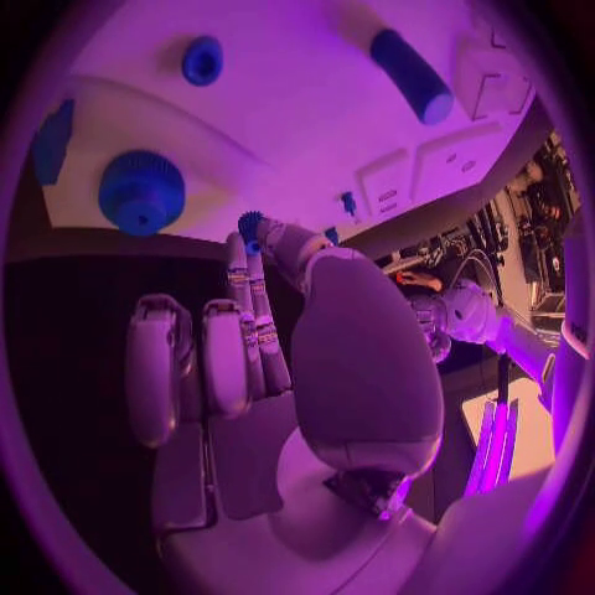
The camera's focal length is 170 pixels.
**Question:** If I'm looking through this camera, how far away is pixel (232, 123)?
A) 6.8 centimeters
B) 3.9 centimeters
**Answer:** A

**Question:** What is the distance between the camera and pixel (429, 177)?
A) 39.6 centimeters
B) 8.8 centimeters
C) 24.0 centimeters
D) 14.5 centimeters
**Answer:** D

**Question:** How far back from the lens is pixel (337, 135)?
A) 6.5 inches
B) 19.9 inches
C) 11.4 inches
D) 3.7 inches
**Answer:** D

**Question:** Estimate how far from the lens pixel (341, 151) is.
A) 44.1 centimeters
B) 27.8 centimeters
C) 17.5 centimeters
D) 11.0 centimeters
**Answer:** D

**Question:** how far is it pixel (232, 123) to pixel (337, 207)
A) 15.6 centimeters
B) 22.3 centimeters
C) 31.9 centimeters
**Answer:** A

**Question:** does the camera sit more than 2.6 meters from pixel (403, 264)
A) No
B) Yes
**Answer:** A

